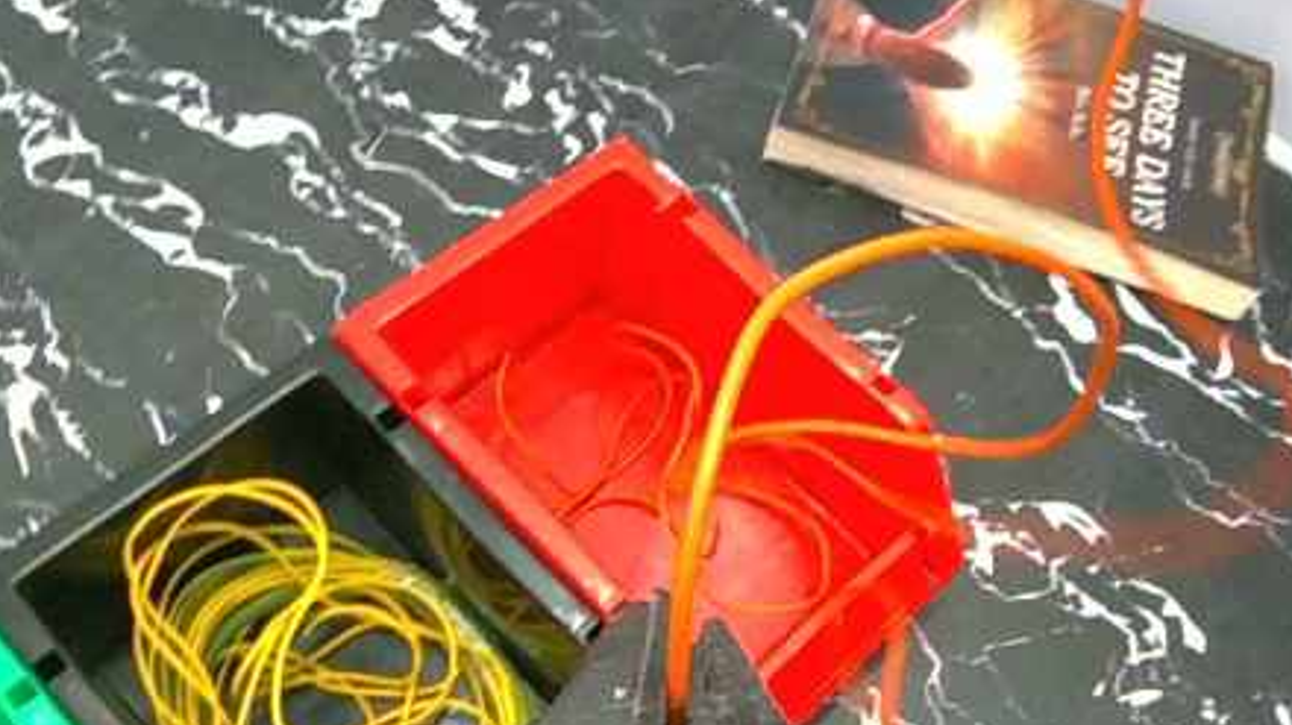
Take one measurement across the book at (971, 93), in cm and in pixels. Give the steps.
Actual size ≈ 20.6 cm
Endpoints: (807, 36), (1258, 195)
Size in the image = √((1258 - 807)² + (195 - 36)²) = 478 px
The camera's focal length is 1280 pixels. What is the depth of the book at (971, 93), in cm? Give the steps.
Depth = focal length · actual size / size in the image = 1280 · 20.6 / 478 = 55.2 cm
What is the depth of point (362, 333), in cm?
37.7
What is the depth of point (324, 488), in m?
0.424
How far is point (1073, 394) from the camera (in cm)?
50.3
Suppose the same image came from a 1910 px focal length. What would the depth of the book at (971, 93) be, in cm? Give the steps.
Depth = focal length · actual size / size in the image = 1910 · 20.6 / 478 = 82.3 cm
